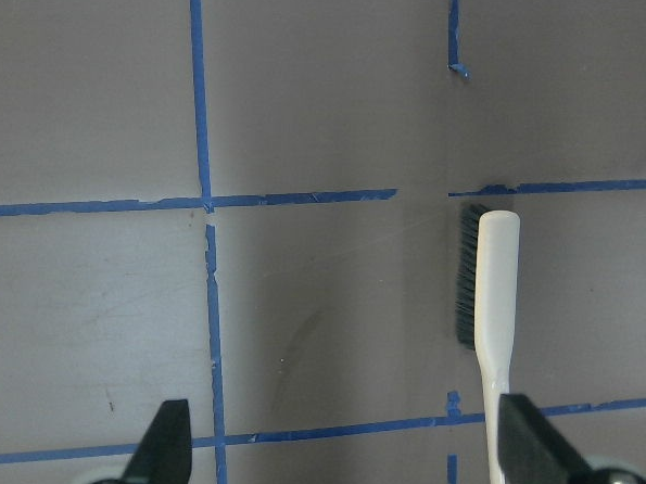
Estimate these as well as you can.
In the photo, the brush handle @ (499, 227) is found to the right of the gripper.
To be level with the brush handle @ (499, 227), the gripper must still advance 0.31 m.
